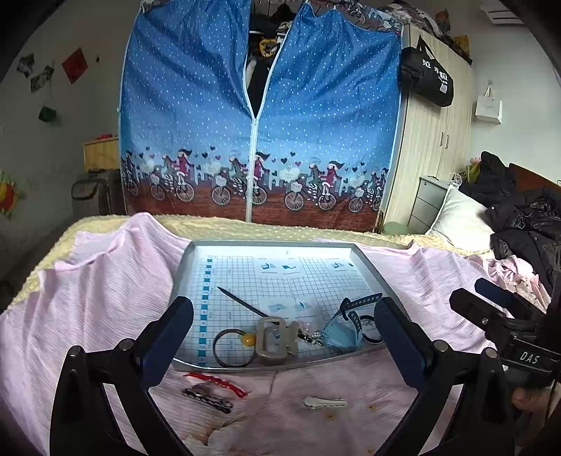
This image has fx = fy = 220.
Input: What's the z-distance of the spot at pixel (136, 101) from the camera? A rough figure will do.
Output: About 74cm.
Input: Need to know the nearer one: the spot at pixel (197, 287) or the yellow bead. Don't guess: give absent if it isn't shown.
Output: The yellow bead.
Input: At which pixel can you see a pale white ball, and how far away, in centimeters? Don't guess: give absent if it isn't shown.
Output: absent
